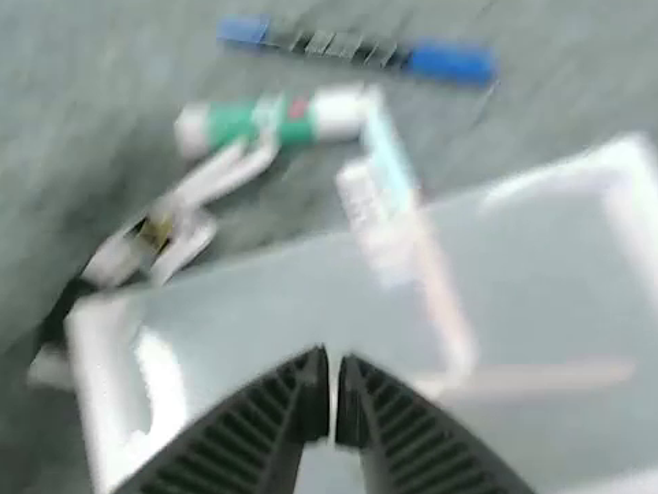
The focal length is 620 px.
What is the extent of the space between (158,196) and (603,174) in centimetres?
20.0

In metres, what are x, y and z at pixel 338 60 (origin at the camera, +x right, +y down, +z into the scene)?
(0.005, -0.095, 0.317)

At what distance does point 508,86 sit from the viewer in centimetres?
29.8

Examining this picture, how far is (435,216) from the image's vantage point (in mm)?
266

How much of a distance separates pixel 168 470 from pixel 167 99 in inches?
9.95

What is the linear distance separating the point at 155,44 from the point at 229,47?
0.040 m

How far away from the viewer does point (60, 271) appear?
0.271 metres

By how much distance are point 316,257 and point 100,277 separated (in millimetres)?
90

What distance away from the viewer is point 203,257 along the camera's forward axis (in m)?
0.271

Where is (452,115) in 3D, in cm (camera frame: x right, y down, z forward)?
(5.9, -6.3, 29.2)

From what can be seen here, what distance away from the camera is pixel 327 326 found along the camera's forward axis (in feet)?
0.811

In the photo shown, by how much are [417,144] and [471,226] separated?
0.050 metres

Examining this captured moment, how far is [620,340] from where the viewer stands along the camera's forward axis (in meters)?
0.233

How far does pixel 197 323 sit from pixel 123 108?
125 mm

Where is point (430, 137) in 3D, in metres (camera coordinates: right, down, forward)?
(0.048, -0.052, 0.287)

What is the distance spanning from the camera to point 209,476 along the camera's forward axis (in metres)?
0.094

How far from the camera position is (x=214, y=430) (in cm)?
10.3

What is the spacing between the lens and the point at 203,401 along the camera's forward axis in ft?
0.783
